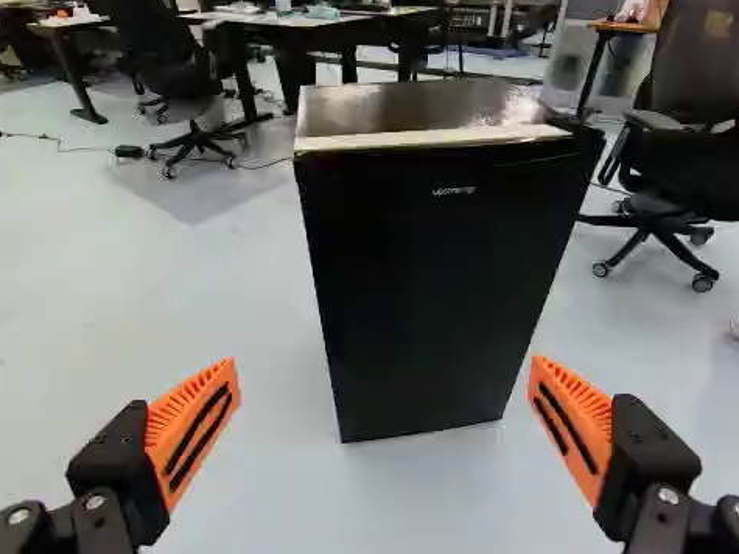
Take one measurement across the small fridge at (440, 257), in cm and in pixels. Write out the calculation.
True size ≈ 45.4 cm
Opposite edges: (311, 266), (564, 250)
Apparent size = √((564 − 311)² + (266 − 250)²) = 254 px
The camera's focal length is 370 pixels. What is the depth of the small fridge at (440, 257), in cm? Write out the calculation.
Depth = focal length × true size ÷ apparent size = 370 × 45.4 ÷ 254 = 66.1 cm
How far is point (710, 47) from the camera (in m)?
1.285
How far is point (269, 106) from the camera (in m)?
3.458
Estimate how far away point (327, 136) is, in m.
0.560
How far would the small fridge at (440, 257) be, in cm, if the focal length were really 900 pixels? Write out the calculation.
Depth = focal length × true size ÷ apparent size = 900 × 45.4 ÷ 254 = 160.9 cm
